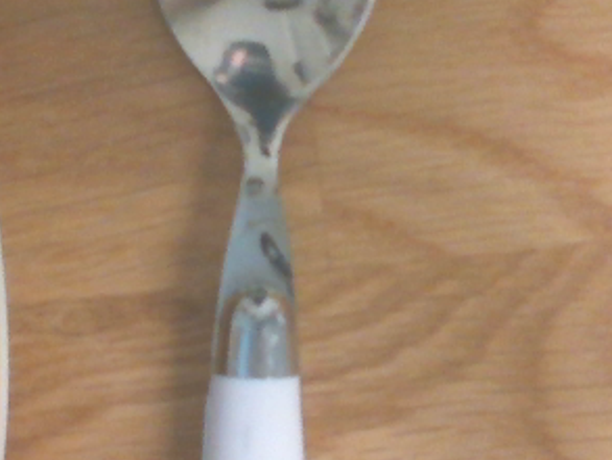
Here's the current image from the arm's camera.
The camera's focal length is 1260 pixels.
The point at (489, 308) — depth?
19.9cm.
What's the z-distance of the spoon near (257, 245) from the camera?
18.8cm.
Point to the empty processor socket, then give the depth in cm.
I don't see the empty processor socket anywhere in the frame.
